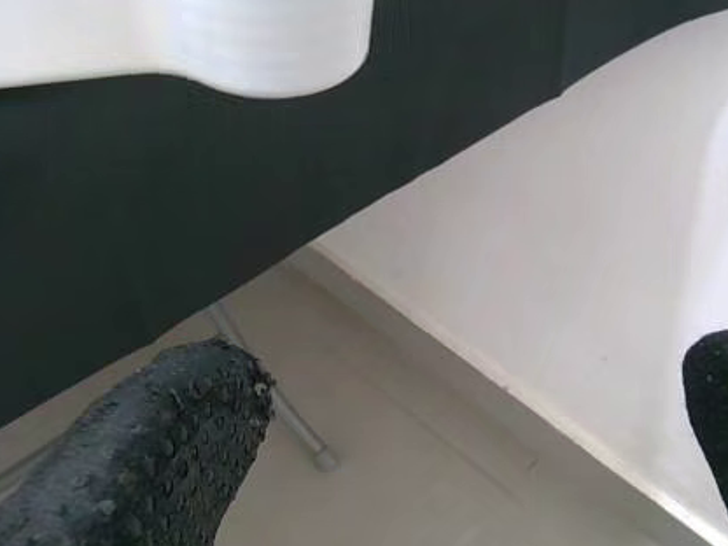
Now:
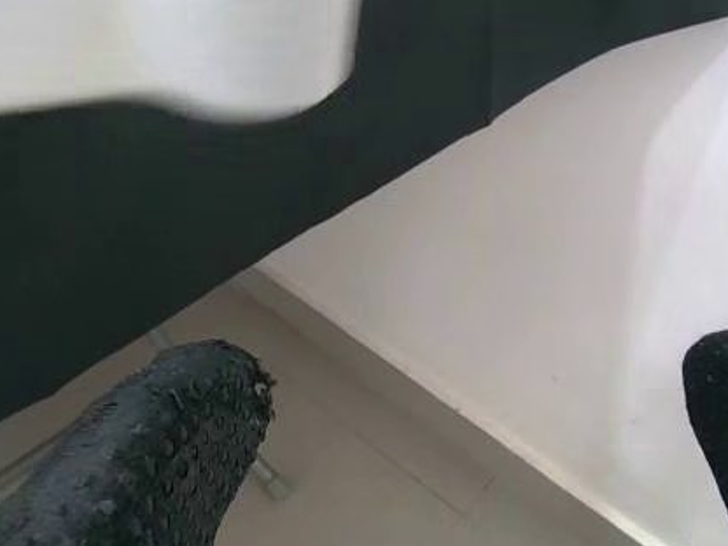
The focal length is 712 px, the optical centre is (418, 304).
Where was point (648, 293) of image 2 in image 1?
[706, 273]
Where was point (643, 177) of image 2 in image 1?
[706, 155]
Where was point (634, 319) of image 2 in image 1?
[690, 299]
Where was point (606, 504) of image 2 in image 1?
[653, 487]
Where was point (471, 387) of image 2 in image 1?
[520, 366]
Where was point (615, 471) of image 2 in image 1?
[664, 453]
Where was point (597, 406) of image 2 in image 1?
[649, 388]
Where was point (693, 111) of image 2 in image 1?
out of view
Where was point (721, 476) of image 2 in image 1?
on the gripper
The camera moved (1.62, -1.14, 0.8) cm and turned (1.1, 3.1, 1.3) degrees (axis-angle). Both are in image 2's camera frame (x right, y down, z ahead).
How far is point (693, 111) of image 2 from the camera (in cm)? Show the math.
Match in image 1: out of view, so can't triangulate
Depth by eye ≈ 55.2 cm
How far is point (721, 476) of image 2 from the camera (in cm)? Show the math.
Match in image 1: it moves with the camera, so can't triangulate
Depth by eye ≈ 9.4 cm
